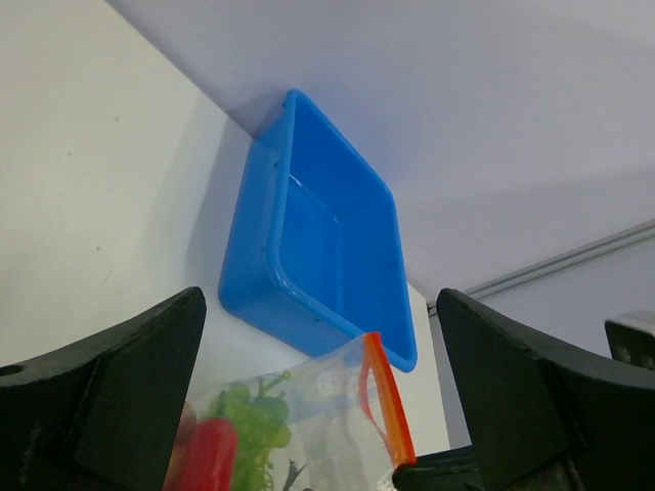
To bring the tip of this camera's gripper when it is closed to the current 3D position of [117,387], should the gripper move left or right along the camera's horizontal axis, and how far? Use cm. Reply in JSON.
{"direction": "left", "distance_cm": 4.5}

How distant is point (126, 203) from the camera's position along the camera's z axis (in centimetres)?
44.2

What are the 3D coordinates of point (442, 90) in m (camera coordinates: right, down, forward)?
(0.187, -0.262, 0.654)

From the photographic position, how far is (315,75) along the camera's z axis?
0.642 meters

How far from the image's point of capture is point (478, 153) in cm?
74.7

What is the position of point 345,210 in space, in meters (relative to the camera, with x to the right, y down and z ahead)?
(0.034, -0.080, 0.819)

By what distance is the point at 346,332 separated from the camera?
465mm

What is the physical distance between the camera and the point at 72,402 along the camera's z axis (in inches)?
2.82

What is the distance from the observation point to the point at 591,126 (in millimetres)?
695

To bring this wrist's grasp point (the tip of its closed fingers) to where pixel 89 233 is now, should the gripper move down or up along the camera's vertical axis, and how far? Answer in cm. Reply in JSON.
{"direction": "up", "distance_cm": 3.5}

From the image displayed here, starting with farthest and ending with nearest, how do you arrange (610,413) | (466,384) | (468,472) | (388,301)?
1. (388,301)
2. (468,472)
3. (466,384)
4. (610,413)

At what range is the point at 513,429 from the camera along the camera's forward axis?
9.3cm

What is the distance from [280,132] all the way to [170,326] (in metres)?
0.490

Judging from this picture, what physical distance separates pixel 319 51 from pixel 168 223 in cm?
35.4

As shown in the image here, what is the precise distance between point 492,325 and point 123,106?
53.2cm

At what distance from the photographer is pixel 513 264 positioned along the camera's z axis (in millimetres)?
989

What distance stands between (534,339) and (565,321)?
94.3 cm

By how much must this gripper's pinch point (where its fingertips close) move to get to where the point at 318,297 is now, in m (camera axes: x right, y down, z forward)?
(-0.015, 0.060, 0.516)

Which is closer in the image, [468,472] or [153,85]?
[468,472]

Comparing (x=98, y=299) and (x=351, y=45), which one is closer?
(x=98, y=299)

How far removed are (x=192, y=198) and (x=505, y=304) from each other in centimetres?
81.7

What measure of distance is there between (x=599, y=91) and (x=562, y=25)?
0.145 m

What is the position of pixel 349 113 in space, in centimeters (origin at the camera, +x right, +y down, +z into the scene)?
(3.6, -23.7, 69.2)

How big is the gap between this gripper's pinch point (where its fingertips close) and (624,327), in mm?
183

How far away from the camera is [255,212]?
20.61 inches

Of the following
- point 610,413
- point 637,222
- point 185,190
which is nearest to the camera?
point 610,413

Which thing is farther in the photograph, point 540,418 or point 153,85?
point 153,85
